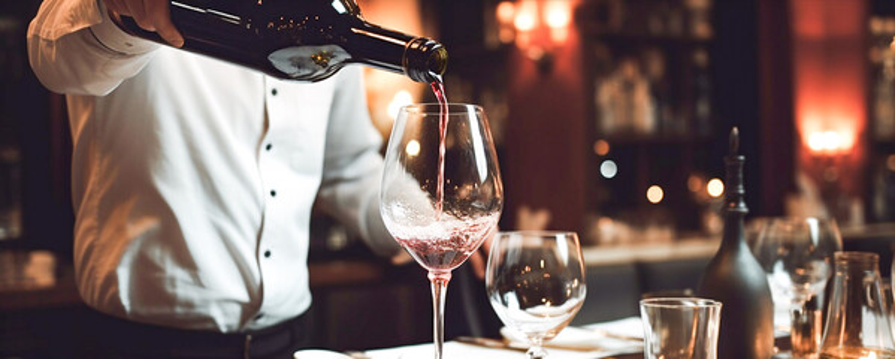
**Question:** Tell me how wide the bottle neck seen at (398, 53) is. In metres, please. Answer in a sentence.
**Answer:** For the bottle neck seen at (398, 53), the width is 0.032 metres.

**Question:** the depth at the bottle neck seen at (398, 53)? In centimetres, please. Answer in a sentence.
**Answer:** The bottle neck seen at (398, 53) sits 107.9 centimetres from the camera.

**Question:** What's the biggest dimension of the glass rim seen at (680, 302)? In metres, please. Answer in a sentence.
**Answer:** Taking its longest dimension, the glass rim seen at (680, 302) measures about 0.068 metres.

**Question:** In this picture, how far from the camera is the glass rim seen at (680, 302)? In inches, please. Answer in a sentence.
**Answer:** Looking through the camera, the glass rim seen at (680, 302) is about 43.3 inches away.

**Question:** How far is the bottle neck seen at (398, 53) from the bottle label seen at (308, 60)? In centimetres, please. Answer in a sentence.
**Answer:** The bottle neck seen at (398, 53) and the bottle label seen at (308, 60) sit about 11.6 centimetres from each other.

